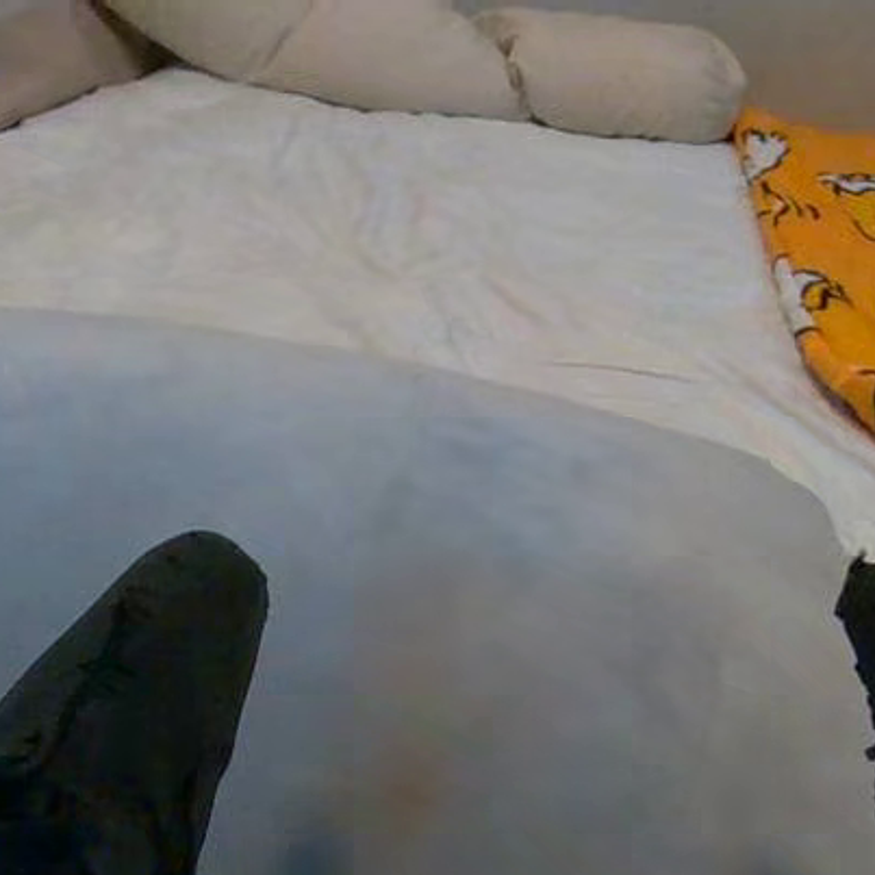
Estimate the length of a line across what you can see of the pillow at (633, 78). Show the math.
Real size ≈ 26.0 cm
Edges: (513, 67), (742, 88)
Size in pixels = √((742 − 513)² + (88 − 67)²) = 230 px
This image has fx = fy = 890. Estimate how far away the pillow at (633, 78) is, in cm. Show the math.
Distance = focal length × real size / size in pixels = 890 × 26.0 / 230 = 100.6 cm
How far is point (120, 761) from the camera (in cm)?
6.7
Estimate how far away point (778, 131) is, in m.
0.99
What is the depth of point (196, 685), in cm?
8.1
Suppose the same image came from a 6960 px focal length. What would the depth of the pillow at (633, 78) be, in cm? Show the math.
Distance = focal length × real size / size in pixels = 6960 × 26.0 / 230 = 786.8 cm
